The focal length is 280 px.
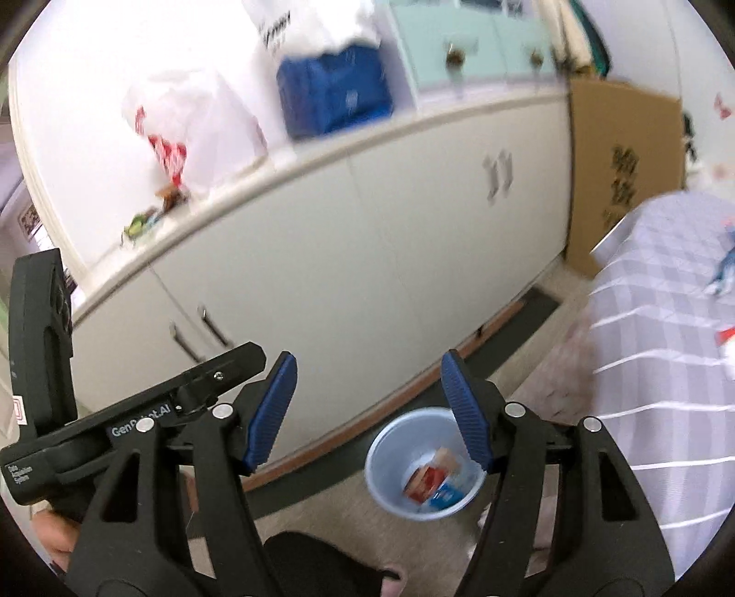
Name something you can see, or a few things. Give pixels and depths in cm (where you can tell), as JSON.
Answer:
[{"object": "white plastic bag", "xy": [193, 128], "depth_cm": 43.2}, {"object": "striped bed", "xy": [666, 321]}, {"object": "blue bag", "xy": [336, 93], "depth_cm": 51.9}]

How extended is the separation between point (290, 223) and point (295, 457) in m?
0.751

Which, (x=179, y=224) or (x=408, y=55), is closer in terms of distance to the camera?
(x=179, y=224)

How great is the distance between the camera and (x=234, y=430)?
6.7 cm

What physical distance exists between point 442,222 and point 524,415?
23.44 inches

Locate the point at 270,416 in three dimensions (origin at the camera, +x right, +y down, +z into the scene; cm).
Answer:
(-3.2, 4.3, 8.1)

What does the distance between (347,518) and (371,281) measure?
67.8 cm

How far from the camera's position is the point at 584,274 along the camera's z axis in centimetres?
100.1

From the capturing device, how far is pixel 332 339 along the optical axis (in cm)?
61.5

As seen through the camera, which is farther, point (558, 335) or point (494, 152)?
point (558, 335)

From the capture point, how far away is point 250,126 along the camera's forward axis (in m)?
0.491

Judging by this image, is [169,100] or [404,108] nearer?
[169,100]

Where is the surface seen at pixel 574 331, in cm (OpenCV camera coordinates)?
(20.0, 4.6, 22.0)

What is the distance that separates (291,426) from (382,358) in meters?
0.318

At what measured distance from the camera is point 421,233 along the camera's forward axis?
607 mm

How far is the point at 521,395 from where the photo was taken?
33.6cm

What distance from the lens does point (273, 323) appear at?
0.524 meters

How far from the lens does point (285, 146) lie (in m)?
0.680
